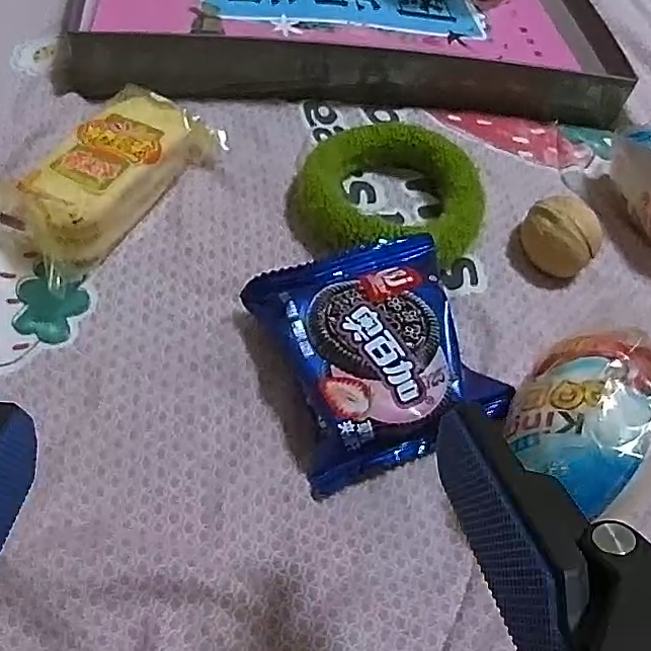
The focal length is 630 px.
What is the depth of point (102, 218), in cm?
21.5
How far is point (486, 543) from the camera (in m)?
0.09
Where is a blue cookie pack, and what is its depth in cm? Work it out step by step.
Pixel: (361, 320)
Opposite edges: (342, 252), (418, 456)
Size in the image = sqrt((418 - 342)^2 + (456 - 252)^2) = 218 px
Physical size: about 7.1 cm
Depth = focal length * physical size / size in the image = 630 * 7.1 / 218 = 20.5 cm
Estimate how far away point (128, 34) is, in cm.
26.7
